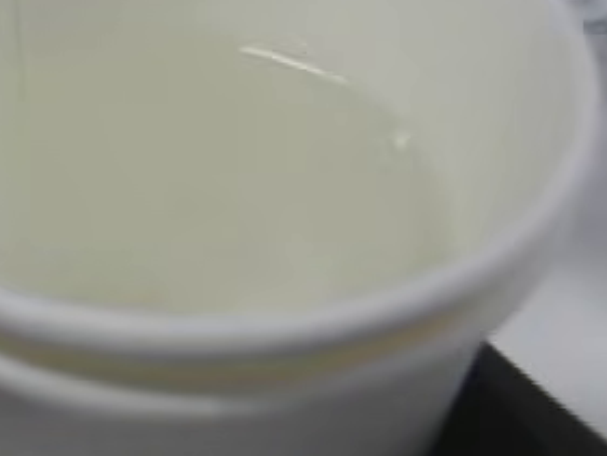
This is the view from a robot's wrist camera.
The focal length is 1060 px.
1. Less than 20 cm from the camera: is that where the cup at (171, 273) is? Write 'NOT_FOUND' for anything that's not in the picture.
Yes.
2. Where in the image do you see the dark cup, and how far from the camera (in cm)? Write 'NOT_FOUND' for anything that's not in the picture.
NOT_FOUND
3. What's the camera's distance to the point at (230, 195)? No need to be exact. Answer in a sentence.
Looking through the camera, the point at (230, 195) is about 14 cm away.
